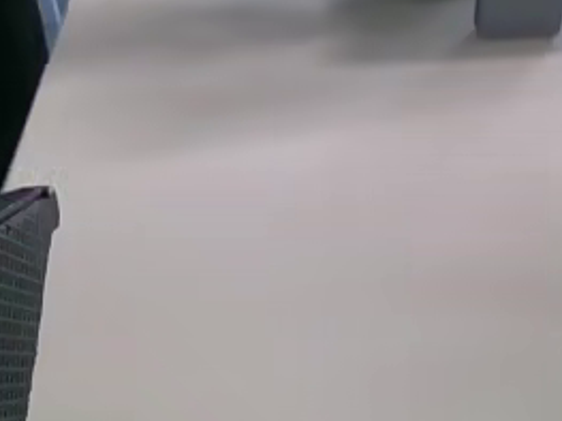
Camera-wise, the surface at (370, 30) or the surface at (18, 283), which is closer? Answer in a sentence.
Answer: Out of the surface at (370, 30) and the surface at (18, 283), closest to the camera is the surface at (18, 283).
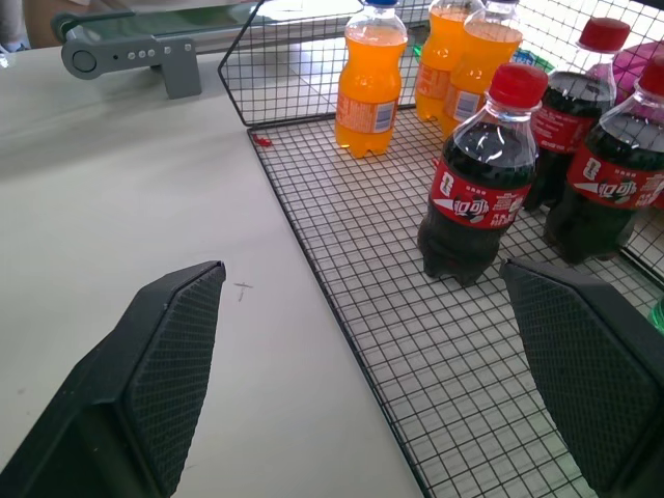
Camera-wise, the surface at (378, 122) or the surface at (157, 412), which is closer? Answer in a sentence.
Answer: Out of the surface at (378, 122) and the surface at (157, 412), closest to the camera is the surface at (157, 412).
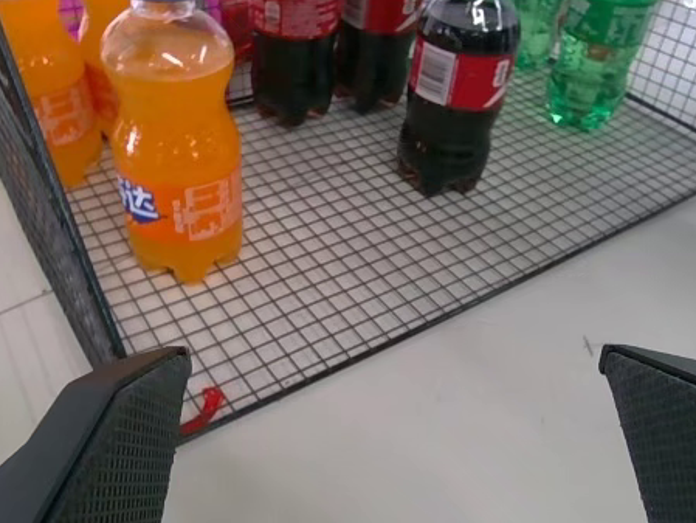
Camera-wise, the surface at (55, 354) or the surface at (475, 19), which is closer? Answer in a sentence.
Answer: Out of the surface at (55, 354) and the surface at (475, 19), closest to the camera is the surface at (55, 354).
